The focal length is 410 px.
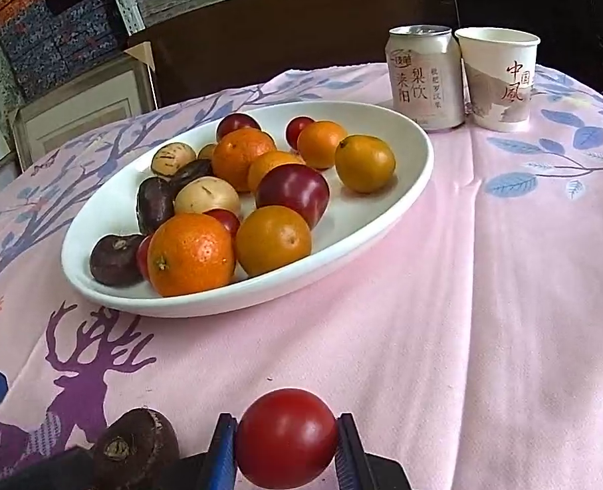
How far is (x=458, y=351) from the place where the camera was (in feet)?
0.527

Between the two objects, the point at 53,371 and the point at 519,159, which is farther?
the point at 519,159

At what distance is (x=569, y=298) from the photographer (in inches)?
6.43

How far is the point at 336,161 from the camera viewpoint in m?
0.252

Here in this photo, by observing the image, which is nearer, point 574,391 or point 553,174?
point 574,391

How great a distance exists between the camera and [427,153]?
0.231 meters

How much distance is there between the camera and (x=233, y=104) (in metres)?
0.495

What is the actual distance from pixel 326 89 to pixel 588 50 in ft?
2.700

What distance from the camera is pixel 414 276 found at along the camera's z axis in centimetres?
20.2

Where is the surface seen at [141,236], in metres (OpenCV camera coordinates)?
(-0.099, -0.008, 0.244)

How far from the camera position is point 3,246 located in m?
0.378

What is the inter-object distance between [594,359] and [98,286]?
0.261 meters

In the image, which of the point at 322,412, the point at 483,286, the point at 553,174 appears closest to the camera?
the point at 322,412

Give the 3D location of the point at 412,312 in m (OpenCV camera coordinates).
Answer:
(0.052, 0.030, 0.185)

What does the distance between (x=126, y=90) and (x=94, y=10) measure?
1.222ft

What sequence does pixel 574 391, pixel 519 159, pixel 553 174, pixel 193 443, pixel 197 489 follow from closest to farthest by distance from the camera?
pixel 197 489 → pixel 574 391 → pixel 193 443 → pixel 553 174 → pixel 519 159

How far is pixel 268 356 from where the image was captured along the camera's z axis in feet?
0.595

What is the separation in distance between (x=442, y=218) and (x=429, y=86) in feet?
0.463

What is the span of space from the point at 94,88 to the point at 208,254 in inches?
49.12

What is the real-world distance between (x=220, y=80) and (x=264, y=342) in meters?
1.100

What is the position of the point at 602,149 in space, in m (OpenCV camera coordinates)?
(0.236, -0.089, 0.256)

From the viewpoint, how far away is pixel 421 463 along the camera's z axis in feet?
0.411

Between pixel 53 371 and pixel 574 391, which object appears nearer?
pixel 574 391
